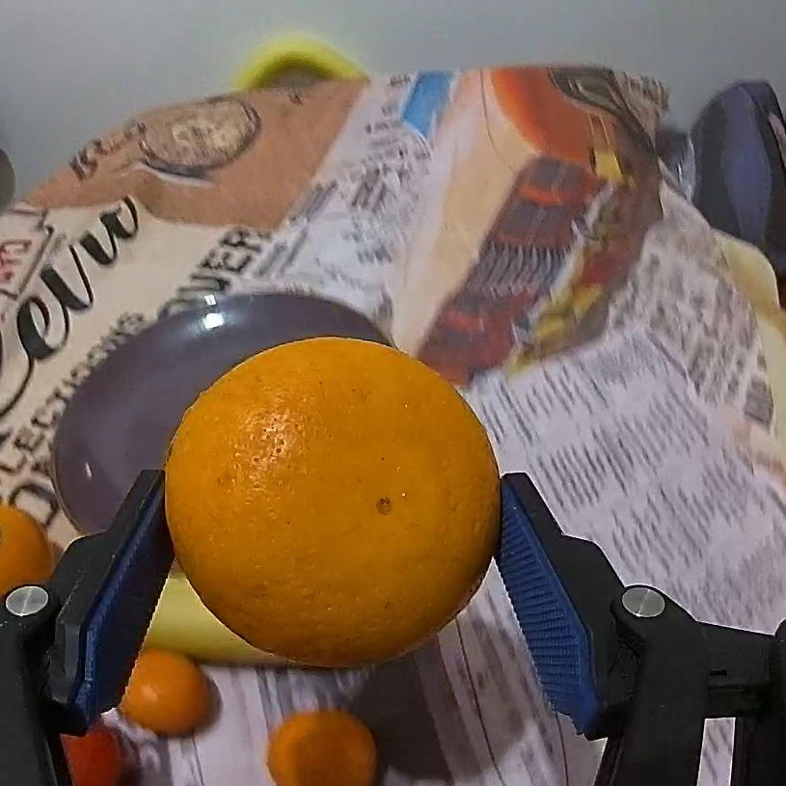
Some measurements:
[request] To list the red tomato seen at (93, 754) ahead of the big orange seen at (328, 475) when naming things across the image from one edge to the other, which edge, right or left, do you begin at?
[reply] left
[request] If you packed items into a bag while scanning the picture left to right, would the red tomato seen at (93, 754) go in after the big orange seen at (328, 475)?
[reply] no
